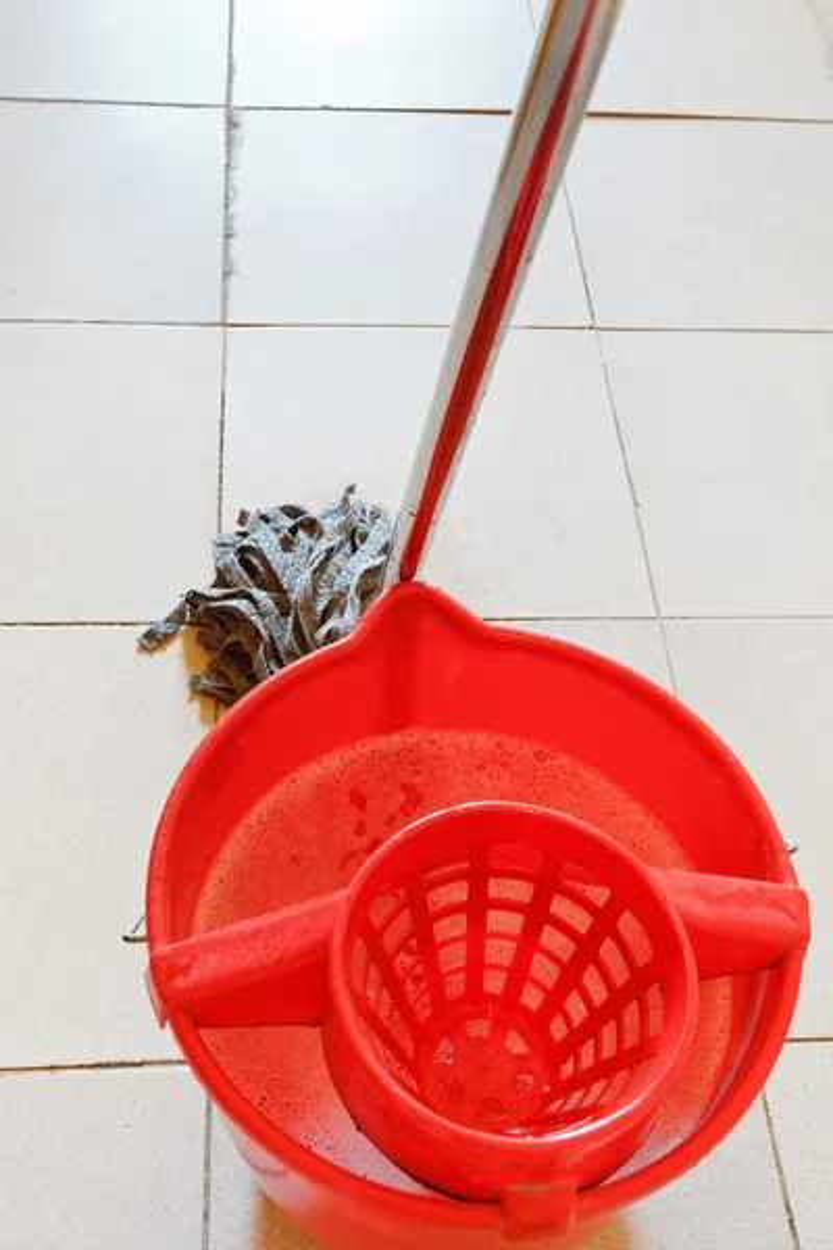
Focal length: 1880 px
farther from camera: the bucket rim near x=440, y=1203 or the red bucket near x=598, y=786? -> The red bucket is the more distant one.
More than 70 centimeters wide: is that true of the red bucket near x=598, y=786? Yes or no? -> No.
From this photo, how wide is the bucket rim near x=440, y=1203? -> Best guess: 24.9 centimeters.
